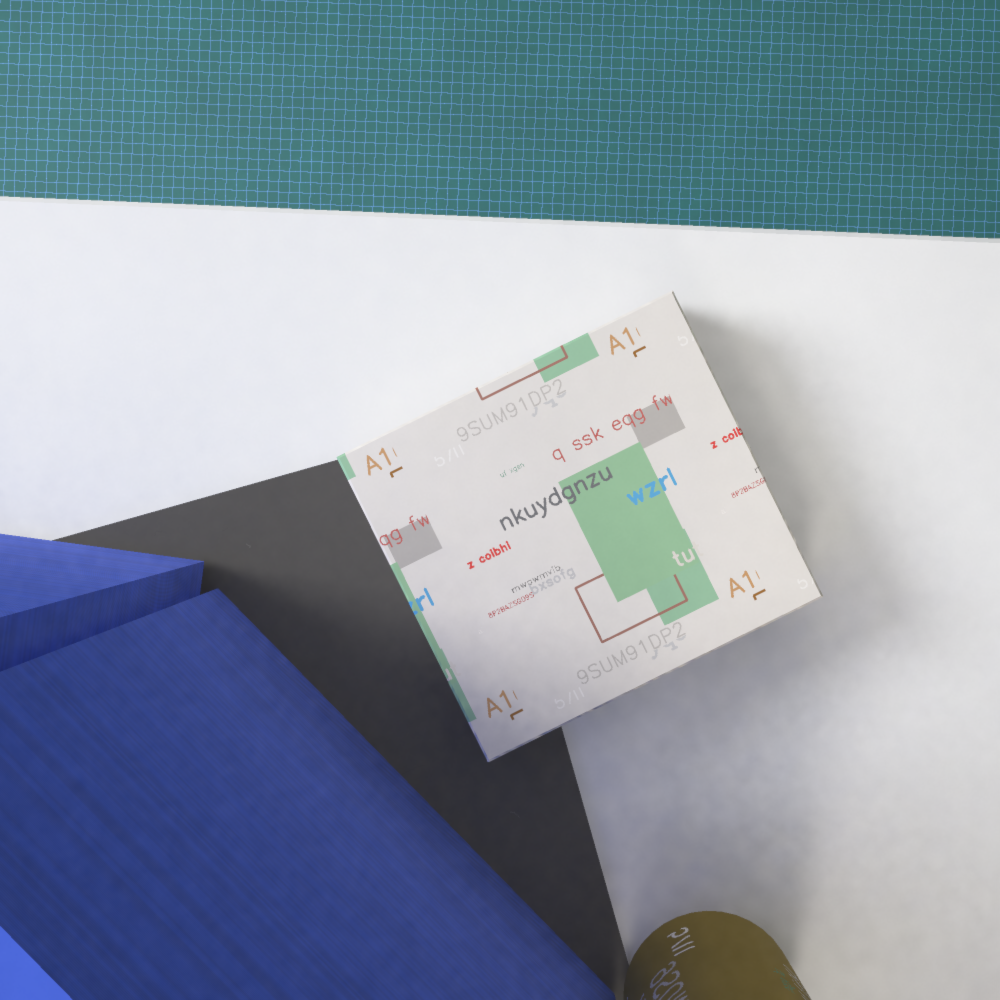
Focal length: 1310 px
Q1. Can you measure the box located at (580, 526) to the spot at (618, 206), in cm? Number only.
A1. 92.5

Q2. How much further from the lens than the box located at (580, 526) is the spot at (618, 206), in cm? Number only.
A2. 87.0

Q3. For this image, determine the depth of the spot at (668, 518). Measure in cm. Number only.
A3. 43.4

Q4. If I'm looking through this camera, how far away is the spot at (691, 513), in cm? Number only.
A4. 43.4

